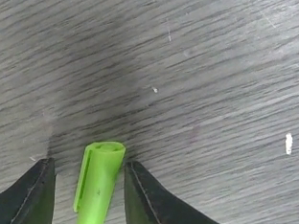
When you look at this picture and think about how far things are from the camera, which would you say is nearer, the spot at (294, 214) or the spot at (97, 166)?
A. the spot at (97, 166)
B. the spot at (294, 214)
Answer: A
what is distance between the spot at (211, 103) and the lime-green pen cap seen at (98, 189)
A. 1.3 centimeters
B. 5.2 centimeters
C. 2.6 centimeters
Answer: B
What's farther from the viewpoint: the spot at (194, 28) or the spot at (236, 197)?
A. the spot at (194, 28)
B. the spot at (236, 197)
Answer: B
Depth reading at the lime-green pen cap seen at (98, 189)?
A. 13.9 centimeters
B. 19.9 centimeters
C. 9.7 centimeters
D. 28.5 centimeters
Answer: A
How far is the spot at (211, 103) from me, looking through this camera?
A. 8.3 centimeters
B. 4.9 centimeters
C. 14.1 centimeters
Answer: C
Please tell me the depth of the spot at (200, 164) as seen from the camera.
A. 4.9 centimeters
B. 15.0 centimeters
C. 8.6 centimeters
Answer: B
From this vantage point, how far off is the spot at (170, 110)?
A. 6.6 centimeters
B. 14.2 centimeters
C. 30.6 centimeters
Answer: B
